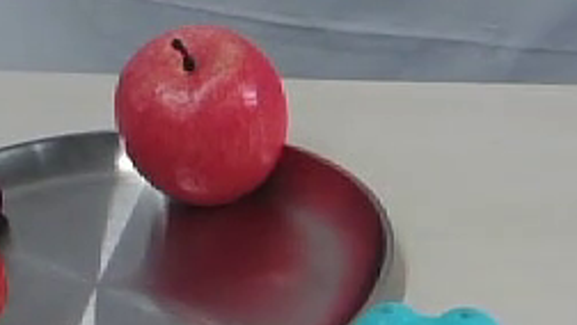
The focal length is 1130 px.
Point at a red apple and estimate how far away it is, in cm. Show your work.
Pixel: (198, 97)
Edge pixels: (201, 26), (201, 204)
Span in the image = 204 - 26 = 178 px
Real span: about 8.4 cm
Depth = focal length * real span / span in the image = 1130 * 8.4 / 178 = 53.3 cm
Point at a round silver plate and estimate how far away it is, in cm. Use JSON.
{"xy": [156, 314], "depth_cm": 48.9}
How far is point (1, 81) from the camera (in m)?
0.72
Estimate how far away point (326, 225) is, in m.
0.54
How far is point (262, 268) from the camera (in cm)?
51.4
